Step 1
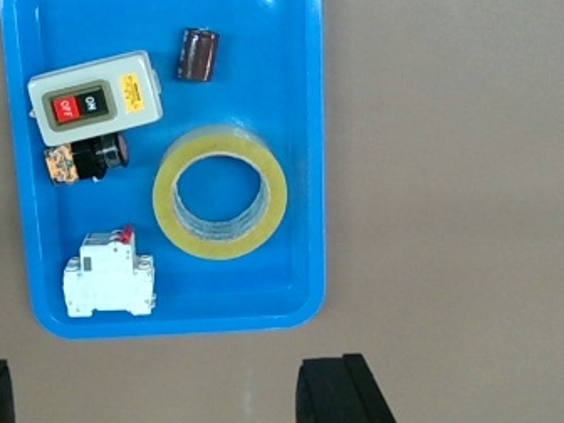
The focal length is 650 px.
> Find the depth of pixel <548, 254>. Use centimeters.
65.7
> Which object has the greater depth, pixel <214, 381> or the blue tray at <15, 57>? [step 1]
pixel <214, 381>
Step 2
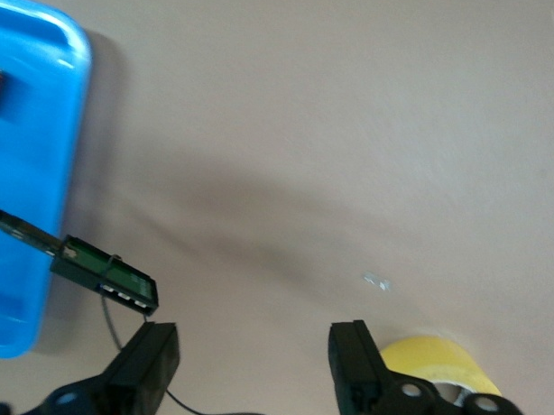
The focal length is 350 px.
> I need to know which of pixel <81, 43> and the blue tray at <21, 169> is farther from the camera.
blue tray at <21, 169>
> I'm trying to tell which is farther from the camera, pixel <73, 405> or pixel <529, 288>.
pixel <529, 288>
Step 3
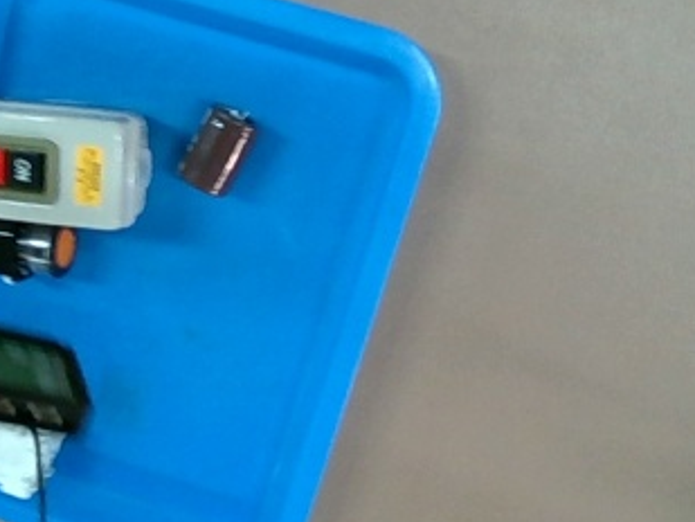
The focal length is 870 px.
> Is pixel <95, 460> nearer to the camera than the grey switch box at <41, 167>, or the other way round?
grey switch box at <41, 167>
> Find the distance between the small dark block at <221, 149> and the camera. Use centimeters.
44.5
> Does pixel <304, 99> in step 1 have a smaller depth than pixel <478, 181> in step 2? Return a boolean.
false
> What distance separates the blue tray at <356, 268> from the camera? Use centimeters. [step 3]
46.0
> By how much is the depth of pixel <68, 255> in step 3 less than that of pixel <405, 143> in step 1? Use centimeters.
13.2
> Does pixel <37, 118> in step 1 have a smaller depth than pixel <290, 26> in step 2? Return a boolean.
false
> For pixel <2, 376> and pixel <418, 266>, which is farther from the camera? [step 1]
pixel <418, 266>
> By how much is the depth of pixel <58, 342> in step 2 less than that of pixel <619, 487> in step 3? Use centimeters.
13.9
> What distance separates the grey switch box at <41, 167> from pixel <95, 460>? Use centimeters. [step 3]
19.6
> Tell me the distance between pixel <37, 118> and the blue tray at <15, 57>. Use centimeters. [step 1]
5.7
